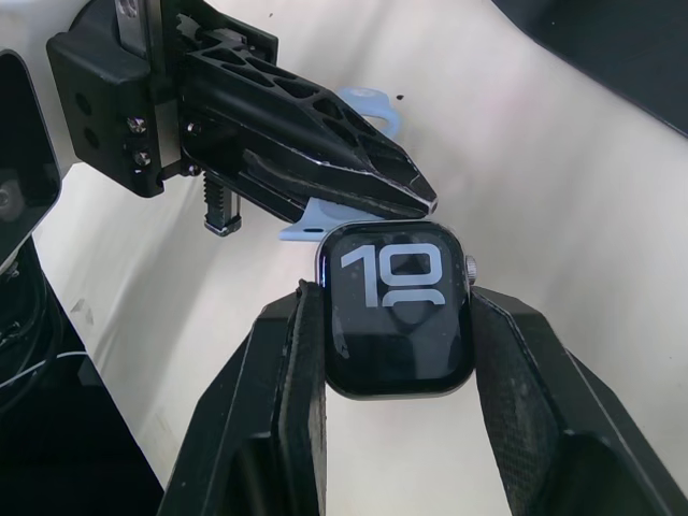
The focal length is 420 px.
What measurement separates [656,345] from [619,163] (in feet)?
0.20

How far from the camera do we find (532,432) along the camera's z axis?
0.06 meters

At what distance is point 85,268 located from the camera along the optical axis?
35.0 centimetres

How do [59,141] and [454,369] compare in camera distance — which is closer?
[454,369]

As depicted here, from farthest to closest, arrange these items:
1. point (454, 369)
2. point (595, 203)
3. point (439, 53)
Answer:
point (439, 53) > point (595, 203) > point (454, 369)

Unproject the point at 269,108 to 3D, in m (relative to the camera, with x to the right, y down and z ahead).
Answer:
(-0.018, -0.036, 0.102)

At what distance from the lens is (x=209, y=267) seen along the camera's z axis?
255 mm

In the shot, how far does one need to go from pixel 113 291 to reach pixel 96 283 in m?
0.03

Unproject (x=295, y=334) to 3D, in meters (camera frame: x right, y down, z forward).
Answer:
(-0.009, 0.014, 0.076)

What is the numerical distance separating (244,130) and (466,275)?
65 millimetres

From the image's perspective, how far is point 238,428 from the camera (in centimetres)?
5.8

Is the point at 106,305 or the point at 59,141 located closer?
the point at 59,141

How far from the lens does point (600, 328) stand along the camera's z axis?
0.14 m

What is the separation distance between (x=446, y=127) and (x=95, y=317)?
0.967ft

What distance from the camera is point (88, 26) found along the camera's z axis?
101 millimetres

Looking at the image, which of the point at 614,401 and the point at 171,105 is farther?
the point at 171,105

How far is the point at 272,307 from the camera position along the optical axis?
8.7 cm

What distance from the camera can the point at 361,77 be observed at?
216 mm

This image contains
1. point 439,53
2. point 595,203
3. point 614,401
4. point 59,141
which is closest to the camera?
point 614,401

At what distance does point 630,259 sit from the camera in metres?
0.13

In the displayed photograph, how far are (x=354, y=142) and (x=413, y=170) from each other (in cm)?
1.6

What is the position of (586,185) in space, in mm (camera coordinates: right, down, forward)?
(84, -24, 146)

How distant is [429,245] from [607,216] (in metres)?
0.08
